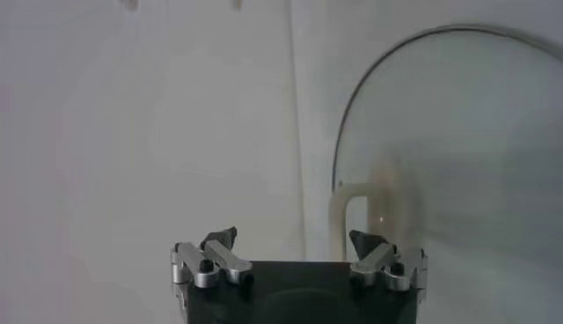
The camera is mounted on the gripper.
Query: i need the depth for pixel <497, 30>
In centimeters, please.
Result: 15.2 centimeters.
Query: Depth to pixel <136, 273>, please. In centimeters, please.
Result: 45.1 centimeters.
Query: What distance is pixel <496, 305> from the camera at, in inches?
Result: 6.7 inches.
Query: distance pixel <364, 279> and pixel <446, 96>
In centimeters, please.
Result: 12.8 centimeters.
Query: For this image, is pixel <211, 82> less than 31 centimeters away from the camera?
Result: No.
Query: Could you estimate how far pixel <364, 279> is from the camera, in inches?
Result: 6.0 inches.
